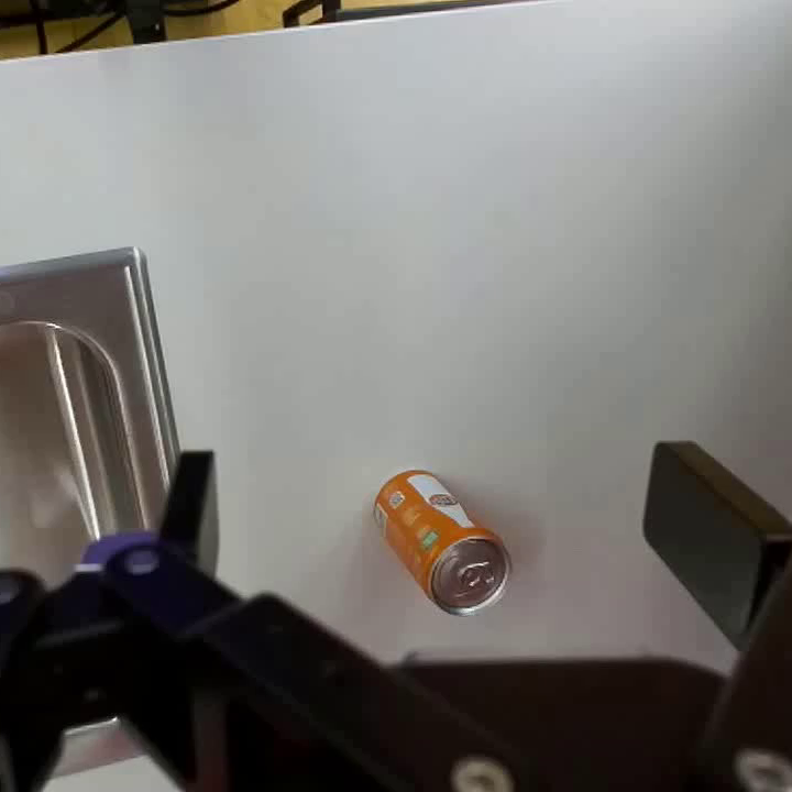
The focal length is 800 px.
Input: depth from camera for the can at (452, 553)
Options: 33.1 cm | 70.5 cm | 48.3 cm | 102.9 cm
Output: 48.3 cm
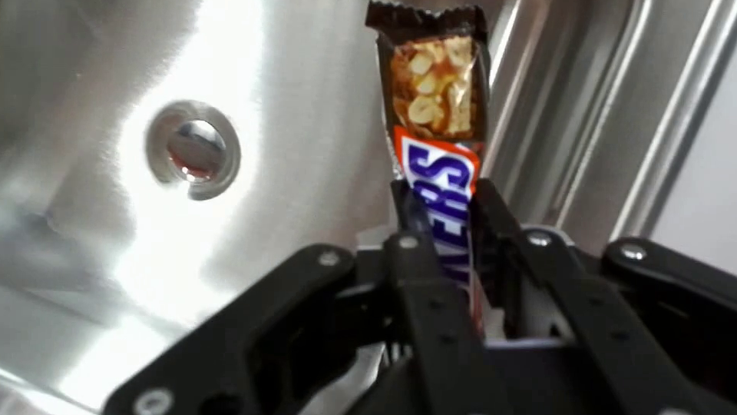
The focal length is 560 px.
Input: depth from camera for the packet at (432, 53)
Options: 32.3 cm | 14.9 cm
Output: 14.9 cm
